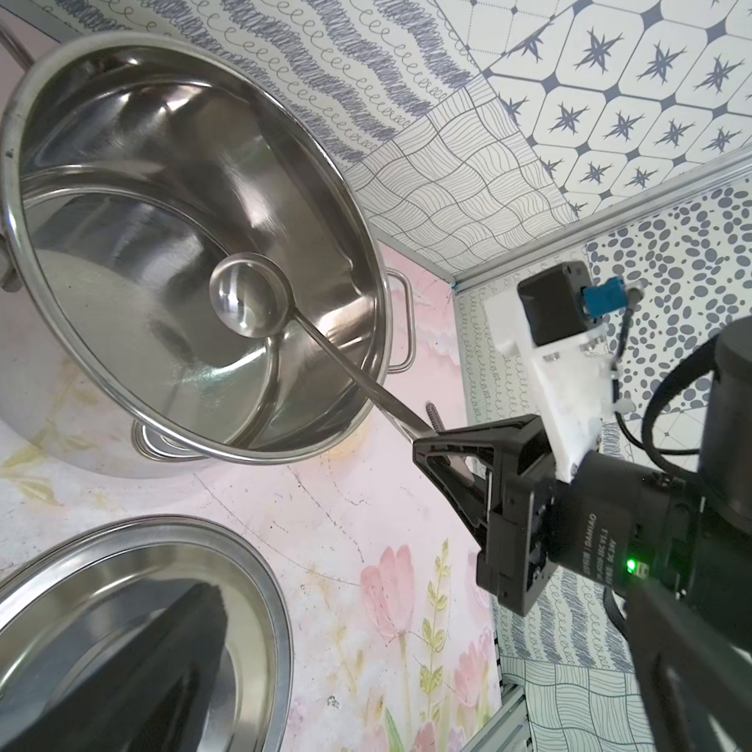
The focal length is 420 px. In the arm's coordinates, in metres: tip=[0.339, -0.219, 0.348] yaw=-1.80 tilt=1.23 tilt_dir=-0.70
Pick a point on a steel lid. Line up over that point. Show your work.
Steel lid: at (78, 601)
Going straight down, the gripper lands at: (18, 620)
Gap right in the image ≈ 0.028 m
Gap up in the image ≈ 0.011 m
Image right, in the arm's axes = (cos(yaw), sin(yaw)) = (cos(-1.80), sin(-1.80)) = (-0.227, -0.974)
Image up, in the arm's axes = (-sin(yaw), cos(yaw)) = (0.974, -0.227)
Move = gap right × image right + gap up × image up = 0.028 × (-0.227, -0.974) + 0.011 × (0.974, -0.227) = (0.004, -0.030) m
Goal = tip + move = (0.339, -0.219) + (0.004, -0.030) = (0.343, -0.249) m
Distance to move = √(0.004² + (-0.030)²) = 0.030 m
Lined up already (within 0.02 m)? 0.030 ≥ 0.02, so no
